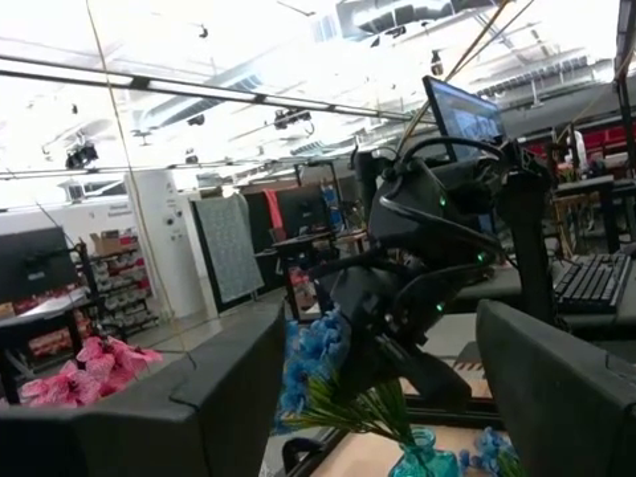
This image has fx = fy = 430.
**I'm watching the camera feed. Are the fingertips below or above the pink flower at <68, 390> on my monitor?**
Above

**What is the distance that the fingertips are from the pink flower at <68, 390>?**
About 24.4 centimeters

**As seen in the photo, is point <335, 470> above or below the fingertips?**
Below

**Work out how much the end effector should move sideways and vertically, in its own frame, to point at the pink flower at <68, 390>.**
Left 17.9 centimeters / down 11.8 centimeters

